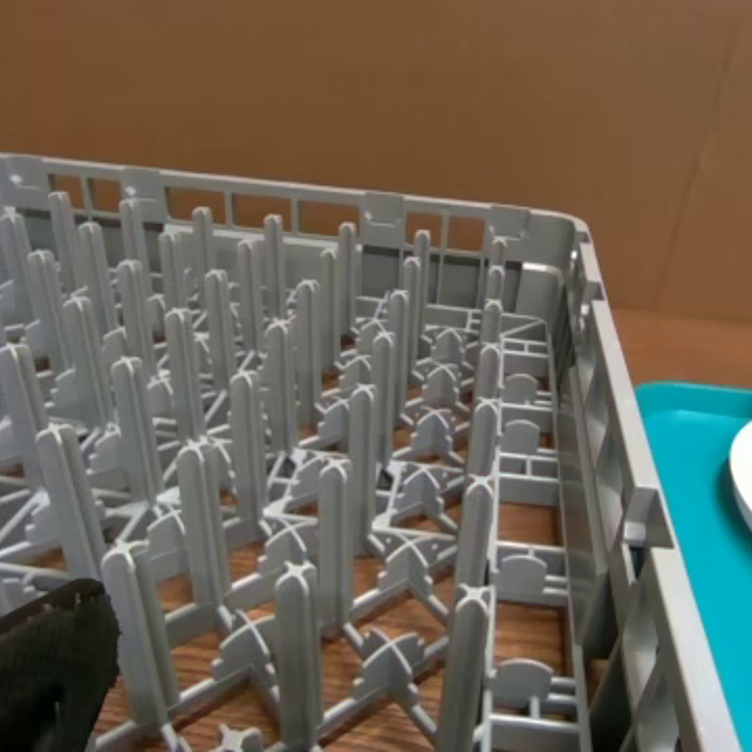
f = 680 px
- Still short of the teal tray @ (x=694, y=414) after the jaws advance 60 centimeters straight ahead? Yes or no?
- no
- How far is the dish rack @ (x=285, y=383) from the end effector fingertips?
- 266 millimeters
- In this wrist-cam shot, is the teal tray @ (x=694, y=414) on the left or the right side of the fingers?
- right
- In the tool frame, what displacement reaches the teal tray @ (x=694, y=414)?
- right: 170 millimeters, down: 153 millimeters and forward: 332 millimeters
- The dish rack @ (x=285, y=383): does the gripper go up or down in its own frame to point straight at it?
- down
